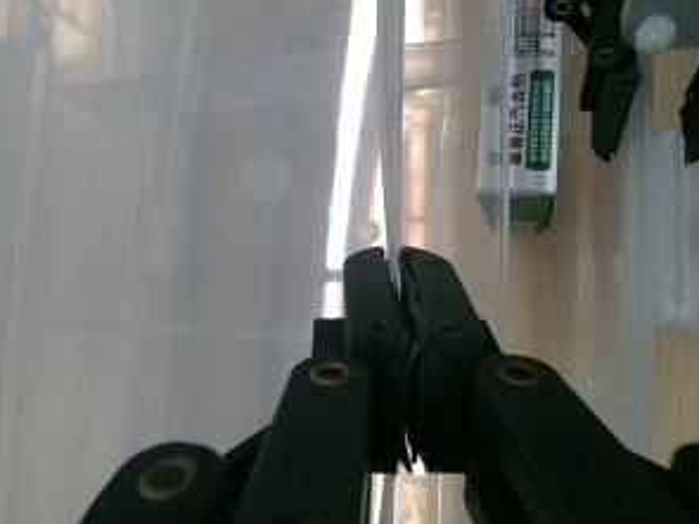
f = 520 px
### Estimate the real-world distance between pixel (313,444) and pixel (531,164).
[A] 291 mm
[B] 147 mm
[C] 75 mm
[B]

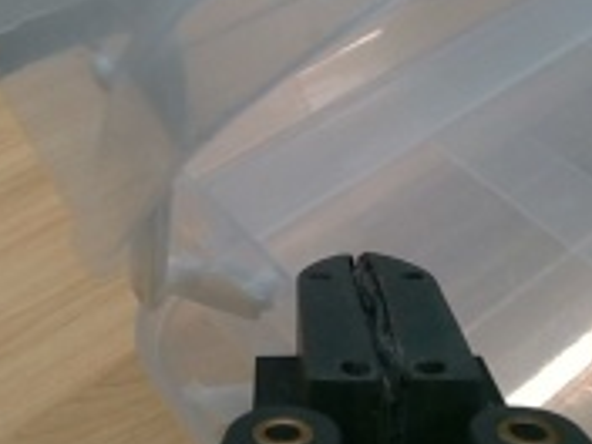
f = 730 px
### Estimate the real-world distance between pixel (455,331) and pixel (432,415). Use millimetres. No need to be exact.
15 mm

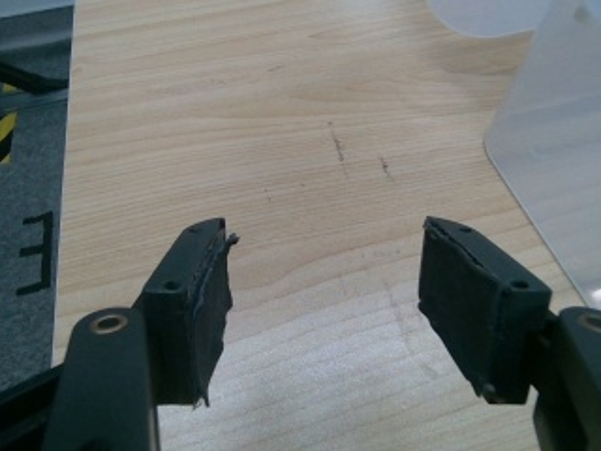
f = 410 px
### Estimate the real-world distance between pixel (387,32) and pixel (335,416).
[A] 240 mm
[B] 65 mm
[C] 124 mm
[A]

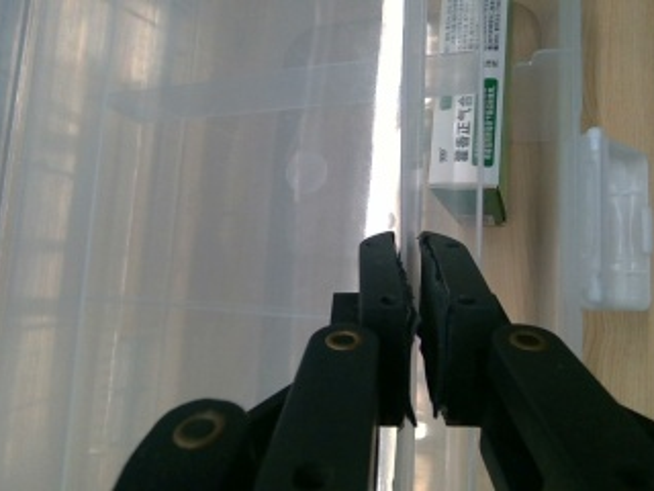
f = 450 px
### Estimate the real-world distance between pixel (591,361) and pixel (21,138).
[A] 354 mm
[B] 79 mm
[C] 167 mm
[A]

